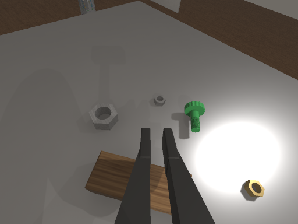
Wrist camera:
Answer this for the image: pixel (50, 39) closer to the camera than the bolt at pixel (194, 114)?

no

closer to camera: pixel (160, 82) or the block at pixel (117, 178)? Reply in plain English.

Of pixel (160, 82) and the block at pixel (117, 178), the lower depth value goes to the block at pixel (117, 178).

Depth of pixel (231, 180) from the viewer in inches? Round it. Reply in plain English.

The camera's distance to pixel (231, 180) comes out to 7 inches.

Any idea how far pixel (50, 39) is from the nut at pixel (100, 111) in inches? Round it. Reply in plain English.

The straight-line distance between pixel (50, 39) and the nut at pixel (100, 111) is 9 inches.

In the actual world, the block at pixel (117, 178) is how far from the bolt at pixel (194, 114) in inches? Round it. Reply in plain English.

As the crow flies, the block at pixel (117, 178) to the bolt at pixel (194, 114) is 5 inches.

